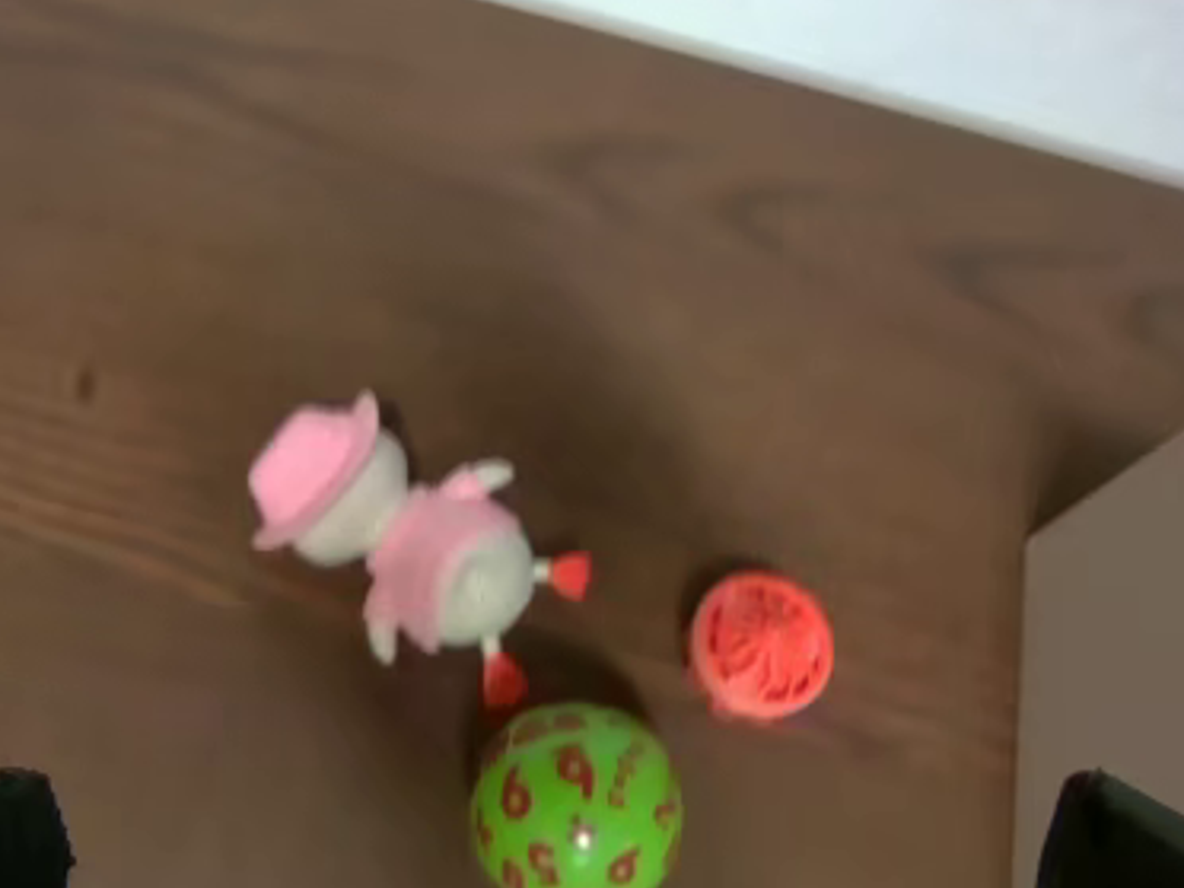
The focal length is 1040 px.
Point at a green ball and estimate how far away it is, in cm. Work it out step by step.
Location: (577, 816)
Edge pixels: (472, 813), (679, 813)
Apparent span = 679 - 472 = 207 px
True span: about 6.2 cm
Depth = focal length * true span / apparent span = 1040 * 6.2 / 207 = 31.1 cm
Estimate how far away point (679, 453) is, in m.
0.436
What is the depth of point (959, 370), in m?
0.480
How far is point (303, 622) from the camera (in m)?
0.379
